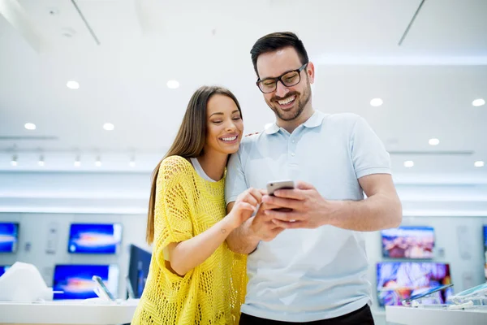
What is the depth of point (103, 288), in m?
3.057
